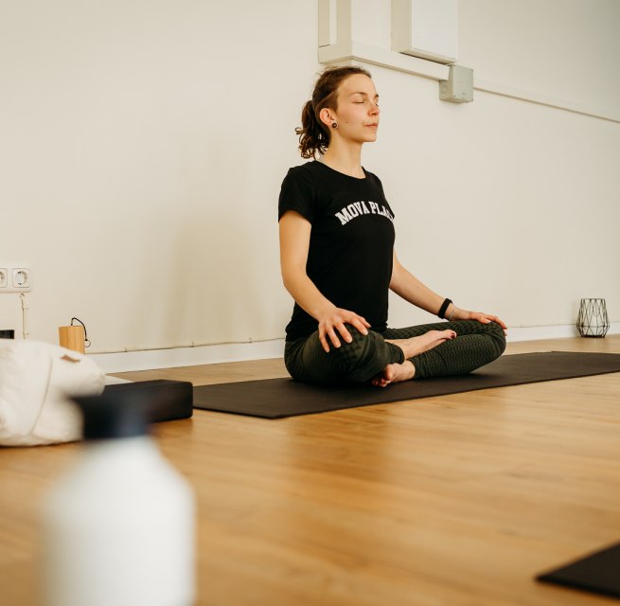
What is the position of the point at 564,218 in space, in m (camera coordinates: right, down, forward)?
(1.63, -0.54, 5.62)

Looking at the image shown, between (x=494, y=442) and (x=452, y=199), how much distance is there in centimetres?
326

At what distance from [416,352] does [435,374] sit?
0.48ft

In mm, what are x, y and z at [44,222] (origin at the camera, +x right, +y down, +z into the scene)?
(-952, -286, 3148)

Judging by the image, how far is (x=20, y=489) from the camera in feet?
4.50

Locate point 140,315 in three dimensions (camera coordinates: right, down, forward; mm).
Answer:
(-671, 51, 3484)

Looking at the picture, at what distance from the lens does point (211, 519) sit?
45.9 inches

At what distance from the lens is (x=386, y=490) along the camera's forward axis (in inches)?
52.1

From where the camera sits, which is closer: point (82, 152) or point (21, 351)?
point (21, 351)

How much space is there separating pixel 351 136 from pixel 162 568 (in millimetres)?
2320

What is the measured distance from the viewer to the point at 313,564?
0.96 meters

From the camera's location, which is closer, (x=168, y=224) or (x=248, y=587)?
(x=248, y=587)

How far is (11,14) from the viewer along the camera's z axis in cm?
306

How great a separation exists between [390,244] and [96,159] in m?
1.21

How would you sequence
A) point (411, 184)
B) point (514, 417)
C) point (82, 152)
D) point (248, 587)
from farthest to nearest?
point (411, 184) > point (82, 152) > point (514, 417) > point (248, 587)

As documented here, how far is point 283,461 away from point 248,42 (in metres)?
2.71

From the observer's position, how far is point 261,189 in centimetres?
390

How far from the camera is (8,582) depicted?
2.98 feet

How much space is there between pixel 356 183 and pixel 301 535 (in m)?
1.84

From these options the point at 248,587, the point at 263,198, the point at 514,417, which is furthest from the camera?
the point at 263,198

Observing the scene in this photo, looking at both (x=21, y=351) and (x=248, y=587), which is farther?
(x=21, y=351)

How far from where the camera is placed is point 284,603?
2.77 feet

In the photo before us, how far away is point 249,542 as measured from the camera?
3.47 ft
